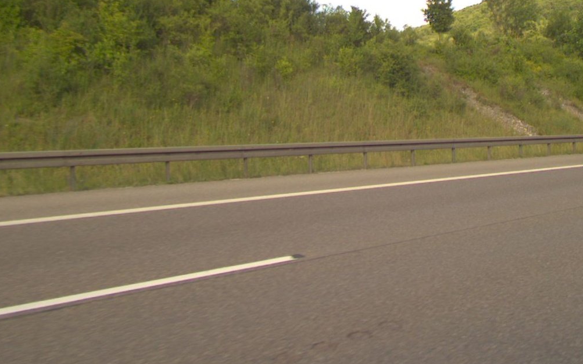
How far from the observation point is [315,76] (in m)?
26.4

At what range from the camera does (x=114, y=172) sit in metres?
15.0

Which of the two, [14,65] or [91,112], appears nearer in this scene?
[91,112]

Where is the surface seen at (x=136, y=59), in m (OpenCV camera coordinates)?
(-5.33, -4.10, 20.18)

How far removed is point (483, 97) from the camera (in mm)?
31919

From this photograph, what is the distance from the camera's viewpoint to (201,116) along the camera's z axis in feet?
64.6

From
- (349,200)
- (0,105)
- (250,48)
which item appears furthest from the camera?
(250,48)

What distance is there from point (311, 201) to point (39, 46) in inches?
521

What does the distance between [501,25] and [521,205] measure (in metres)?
70.5

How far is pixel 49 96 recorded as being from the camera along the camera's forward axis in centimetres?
1733

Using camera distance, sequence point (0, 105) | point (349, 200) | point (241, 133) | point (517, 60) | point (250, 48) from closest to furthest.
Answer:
1. point (349, 200)
2. point (0, 105)
3. point (241, 133)
4. point (250, 48)
5. point (517, 60)

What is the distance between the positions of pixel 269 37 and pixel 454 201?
20993mm

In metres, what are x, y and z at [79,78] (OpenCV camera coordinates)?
(-6.68, -3.21, 18.69)

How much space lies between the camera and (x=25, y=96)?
17648 mm

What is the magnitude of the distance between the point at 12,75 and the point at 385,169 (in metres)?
12.1

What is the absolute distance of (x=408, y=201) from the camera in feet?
32.0

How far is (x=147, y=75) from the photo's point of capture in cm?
2052

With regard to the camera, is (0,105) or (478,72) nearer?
(0,105)

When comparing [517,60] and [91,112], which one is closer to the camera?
[91,112]

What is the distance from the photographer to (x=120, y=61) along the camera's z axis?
22.0m

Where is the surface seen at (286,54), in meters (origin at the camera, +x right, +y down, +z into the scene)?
(-0.24, -5.54, 25.90)

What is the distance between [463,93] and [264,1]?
11909 millimetres

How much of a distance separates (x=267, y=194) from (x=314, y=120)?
11872 millimetres
